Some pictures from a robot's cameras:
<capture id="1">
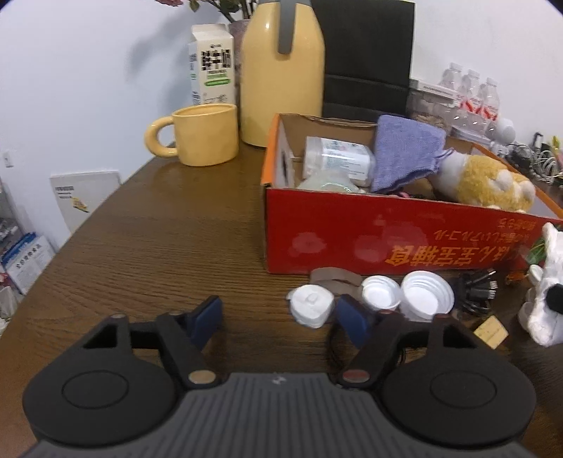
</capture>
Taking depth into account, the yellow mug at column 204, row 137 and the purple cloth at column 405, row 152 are 25.8 centimeters apart.
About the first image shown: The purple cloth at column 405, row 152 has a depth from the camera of 27.1 centimeters.
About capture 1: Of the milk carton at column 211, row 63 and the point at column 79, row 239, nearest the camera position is the point at column 79, row 239.
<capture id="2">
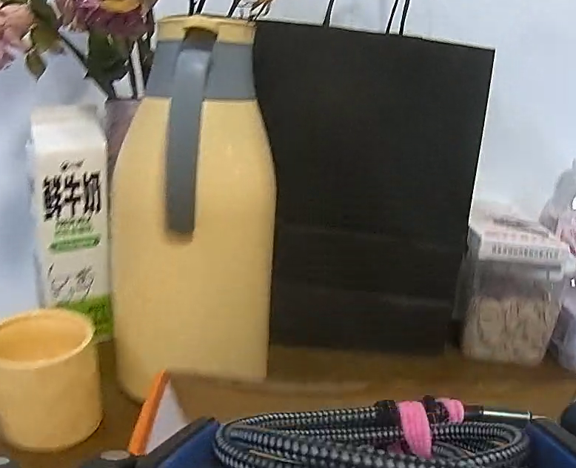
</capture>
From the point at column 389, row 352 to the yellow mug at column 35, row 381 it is 36.1 centimeters.
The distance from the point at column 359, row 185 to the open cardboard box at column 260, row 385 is 24.0 centimeters.
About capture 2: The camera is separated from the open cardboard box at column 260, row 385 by 37.6 centimeters.
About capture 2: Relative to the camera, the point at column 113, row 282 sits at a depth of 44.6 centimeters.
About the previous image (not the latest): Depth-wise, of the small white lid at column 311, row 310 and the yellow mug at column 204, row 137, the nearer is the small white lid.
